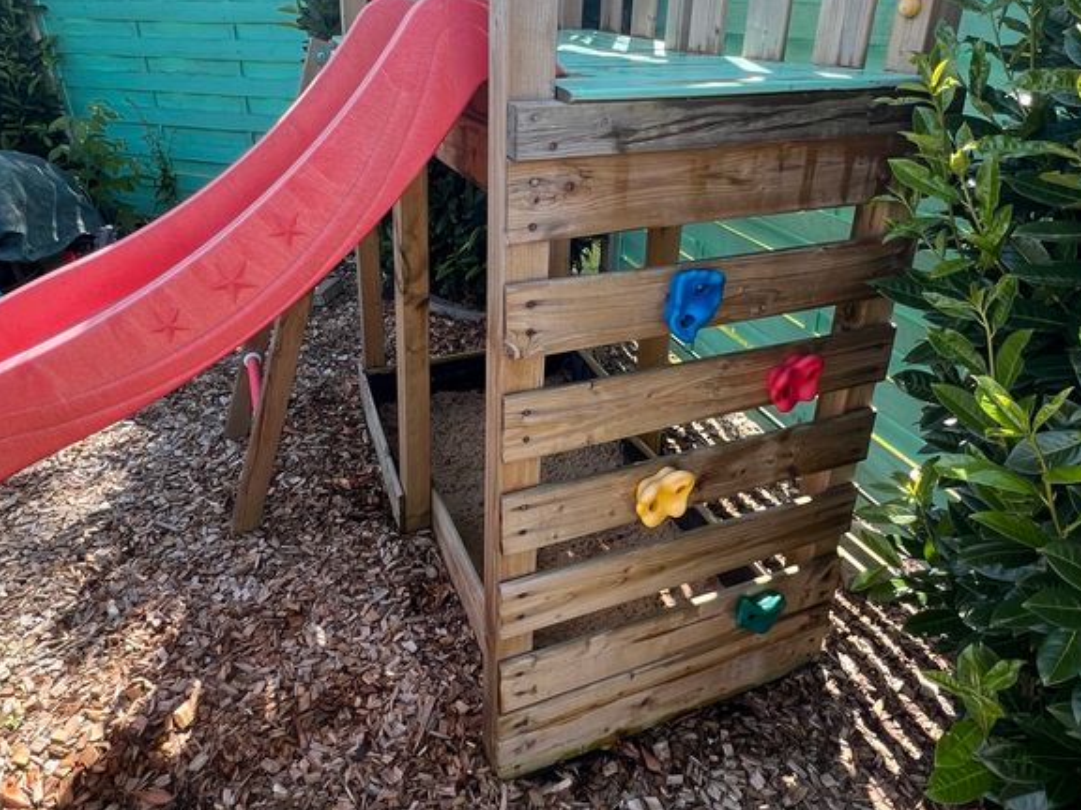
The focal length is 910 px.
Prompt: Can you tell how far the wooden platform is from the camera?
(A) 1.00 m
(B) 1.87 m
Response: B

